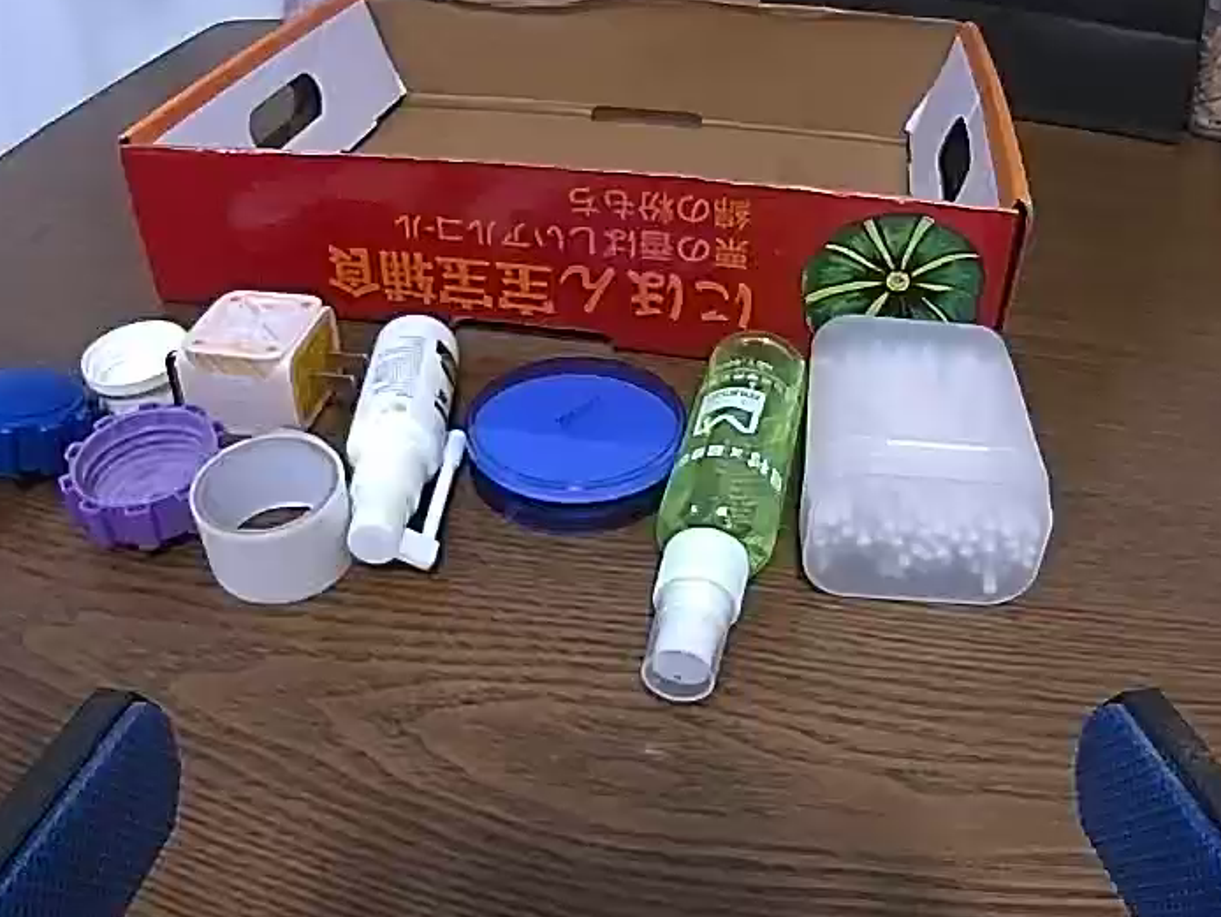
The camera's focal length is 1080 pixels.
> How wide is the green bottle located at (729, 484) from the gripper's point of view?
approx. 30mm
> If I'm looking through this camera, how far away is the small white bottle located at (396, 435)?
approx. 304mm
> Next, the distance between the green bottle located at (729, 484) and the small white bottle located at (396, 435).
approx. 96mm
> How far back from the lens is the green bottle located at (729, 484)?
approx. 278mm
